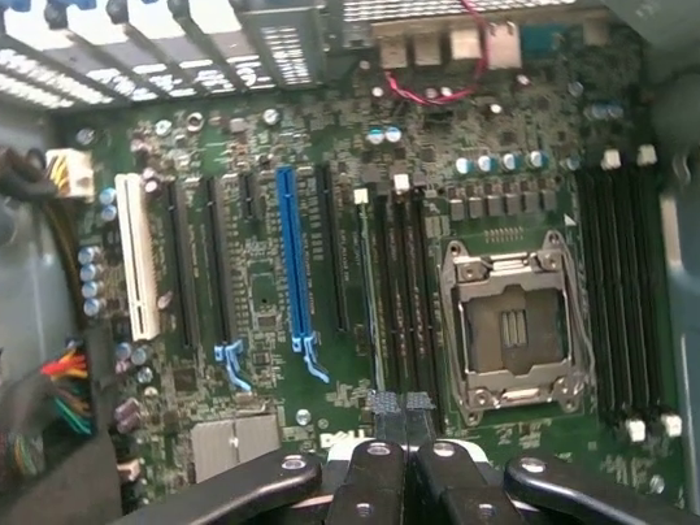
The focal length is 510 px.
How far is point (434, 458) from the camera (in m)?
0.098
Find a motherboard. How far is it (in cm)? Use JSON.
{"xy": [311, 252], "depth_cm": 28.3}
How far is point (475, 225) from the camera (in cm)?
28.7
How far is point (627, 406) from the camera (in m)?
0.287
